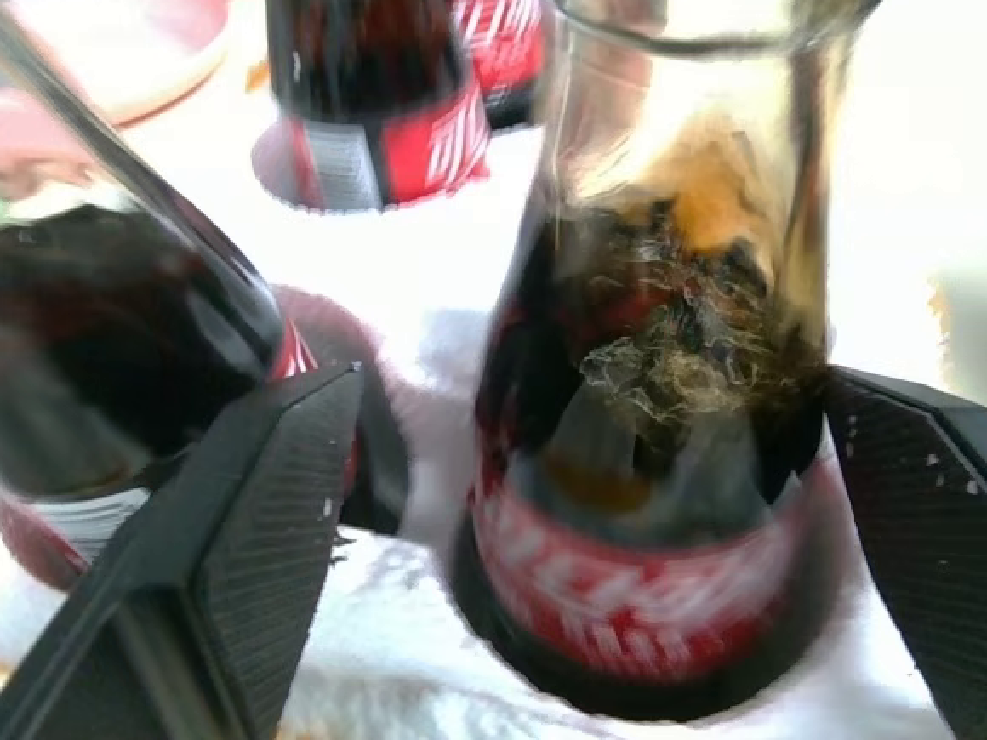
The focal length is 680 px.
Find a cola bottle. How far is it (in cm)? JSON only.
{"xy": [375, 85], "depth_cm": 16.1}
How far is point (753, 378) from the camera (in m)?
0.082
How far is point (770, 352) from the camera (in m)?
0.082
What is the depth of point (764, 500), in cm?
9.0
